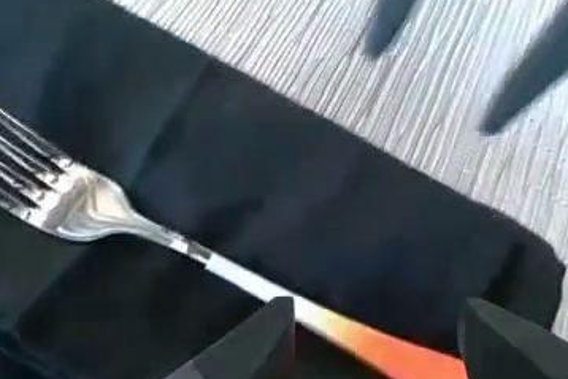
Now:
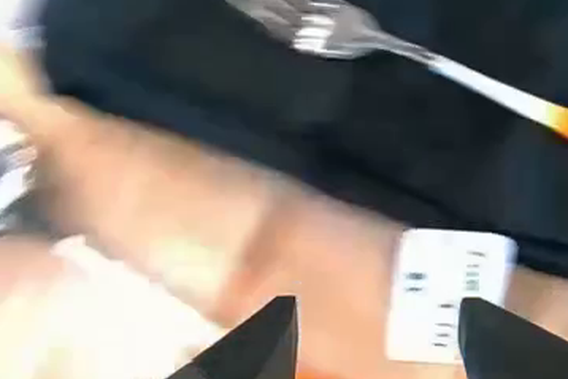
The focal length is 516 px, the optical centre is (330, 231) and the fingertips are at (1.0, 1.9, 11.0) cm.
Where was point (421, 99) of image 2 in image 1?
[171, 298]
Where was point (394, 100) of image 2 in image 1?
[134, 299]
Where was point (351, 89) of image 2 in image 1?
[77, 280]
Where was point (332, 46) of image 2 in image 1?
[66, 224]
